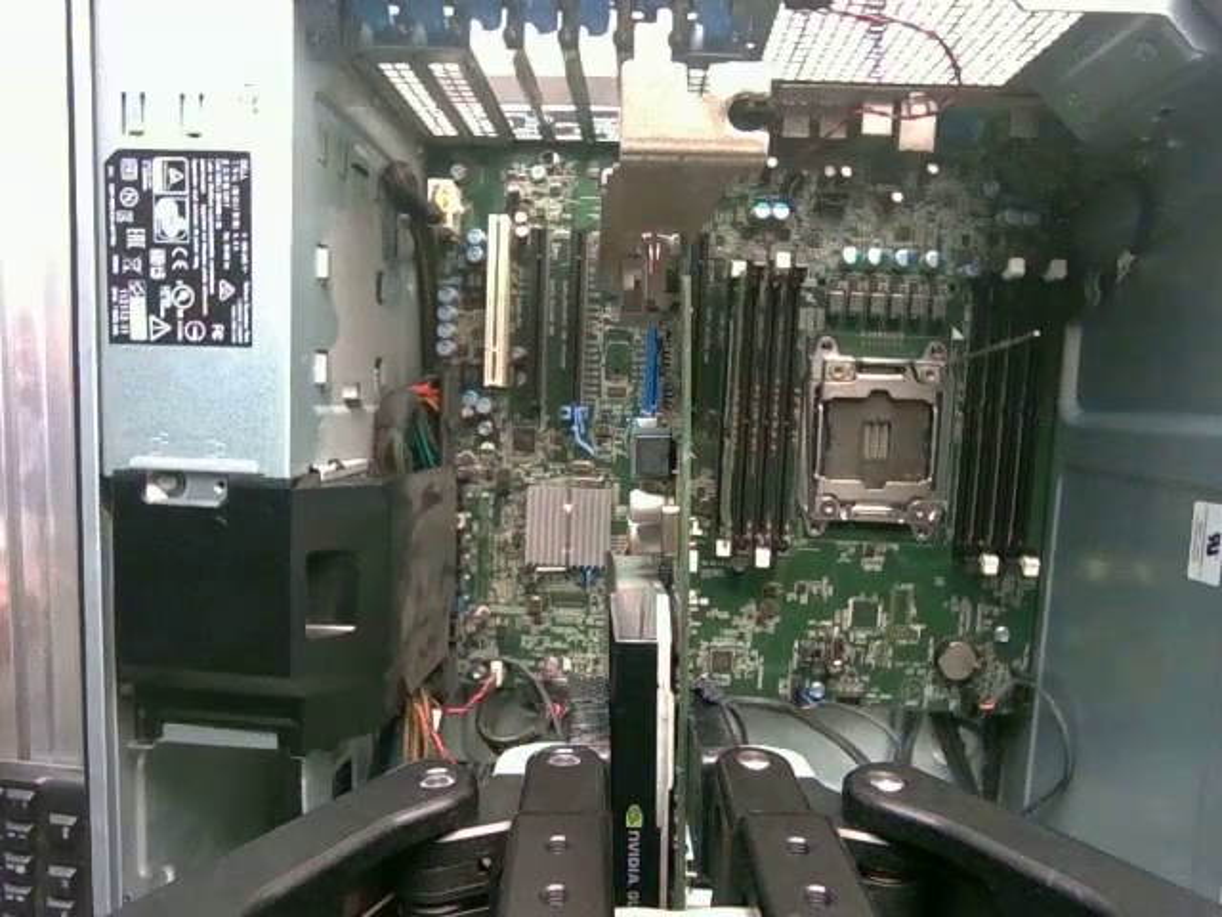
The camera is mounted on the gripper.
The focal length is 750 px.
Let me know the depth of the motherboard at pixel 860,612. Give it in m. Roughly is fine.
0.40 meters.
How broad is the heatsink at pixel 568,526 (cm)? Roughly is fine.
4 centimeters.
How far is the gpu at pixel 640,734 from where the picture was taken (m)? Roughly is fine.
0.12 meters.
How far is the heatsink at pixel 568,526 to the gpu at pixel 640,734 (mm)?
272 millimeters.
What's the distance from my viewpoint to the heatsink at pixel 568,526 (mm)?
394 millimeters.
